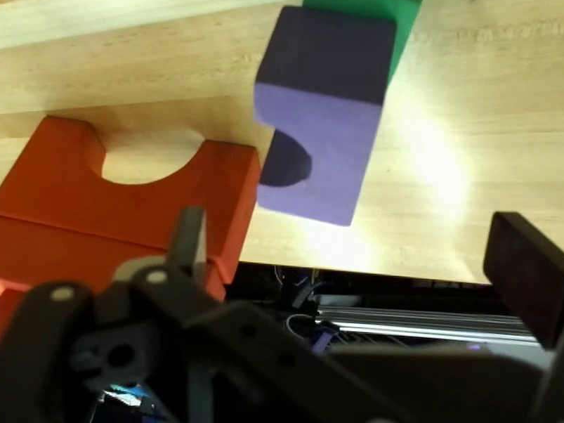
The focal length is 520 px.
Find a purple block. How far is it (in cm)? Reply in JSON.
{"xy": [326, 62], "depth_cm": 15.2}
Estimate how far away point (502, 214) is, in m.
0.15
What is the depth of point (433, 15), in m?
0.20
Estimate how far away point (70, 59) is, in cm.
28.3
